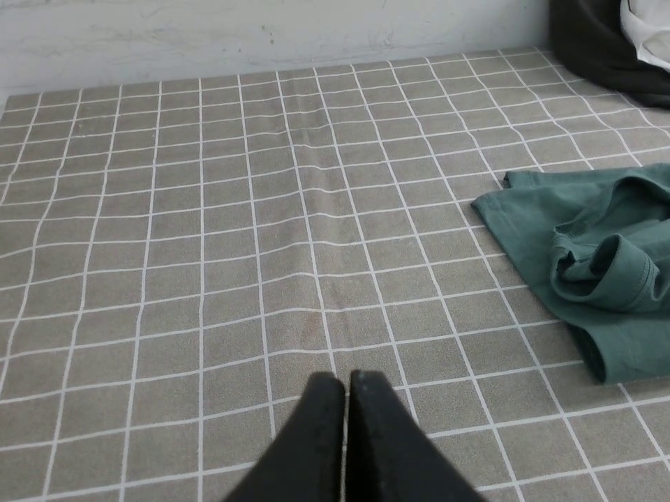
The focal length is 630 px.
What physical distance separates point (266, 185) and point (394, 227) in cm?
13.9

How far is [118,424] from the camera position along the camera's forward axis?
42.2 cm

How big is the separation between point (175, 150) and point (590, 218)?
419 millimetres

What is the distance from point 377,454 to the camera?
0.280 ft

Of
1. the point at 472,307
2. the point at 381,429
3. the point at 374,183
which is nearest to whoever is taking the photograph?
the point at 381,429

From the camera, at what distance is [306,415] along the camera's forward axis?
0.096m

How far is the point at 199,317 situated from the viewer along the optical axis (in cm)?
49.1

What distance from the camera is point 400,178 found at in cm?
62.3

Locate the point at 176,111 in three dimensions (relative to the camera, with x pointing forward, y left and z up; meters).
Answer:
(0.743, 0.186, 0.164)

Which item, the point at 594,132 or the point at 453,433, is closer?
the point at 453,433

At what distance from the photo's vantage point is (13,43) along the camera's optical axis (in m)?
0.758

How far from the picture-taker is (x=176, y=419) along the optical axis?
42.4cm

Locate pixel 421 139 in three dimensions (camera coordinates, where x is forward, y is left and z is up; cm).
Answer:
(67.6, -9.2, 12.0)

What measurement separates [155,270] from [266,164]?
17.7cm

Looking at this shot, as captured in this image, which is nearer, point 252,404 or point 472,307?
point 252,404

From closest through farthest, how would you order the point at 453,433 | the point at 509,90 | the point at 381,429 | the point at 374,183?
the point at 381,429
the point at 453,433
the point at 374,183
the point at 509,90

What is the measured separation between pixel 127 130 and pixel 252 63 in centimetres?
18.9

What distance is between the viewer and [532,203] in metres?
0.569

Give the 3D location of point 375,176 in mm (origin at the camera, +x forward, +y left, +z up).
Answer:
(628, -41, 75)

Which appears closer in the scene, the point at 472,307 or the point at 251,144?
the point at 472,307

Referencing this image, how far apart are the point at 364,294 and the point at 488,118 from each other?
30.6cm

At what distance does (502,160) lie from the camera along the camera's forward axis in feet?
2.091

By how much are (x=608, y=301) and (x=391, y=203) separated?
0.223 metres
